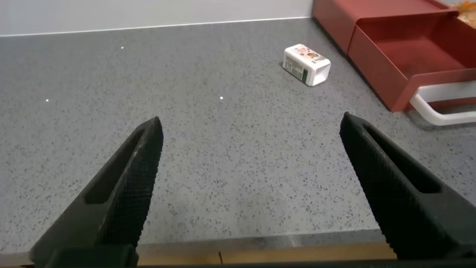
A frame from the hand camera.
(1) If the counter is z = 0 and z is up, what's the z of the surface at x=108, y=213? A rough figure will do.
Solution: Its height is 0.19 m.
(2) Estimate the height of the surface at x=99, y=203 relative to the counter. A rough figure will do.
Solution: Its height is 0.19 m.
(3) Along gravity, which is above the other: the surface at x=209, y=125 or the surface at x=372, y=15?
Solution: The surface at x=372, y=15 is higher.
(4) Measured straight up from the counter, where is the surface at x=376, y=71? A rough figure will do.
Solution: It's 0.03 m up.
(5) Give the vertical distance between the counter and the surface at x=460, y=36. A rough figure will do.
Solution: It's 0.05 m up.
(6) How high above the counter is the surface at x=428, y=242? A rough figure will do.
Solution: Its height is 0.19 m.
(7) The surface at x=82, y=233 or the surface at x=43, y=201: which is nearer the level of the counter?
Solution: The surface at x=43, y=201 is lower.
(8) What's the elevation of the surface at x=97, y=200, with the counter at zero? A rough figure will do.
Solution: It's 0.19 m up.
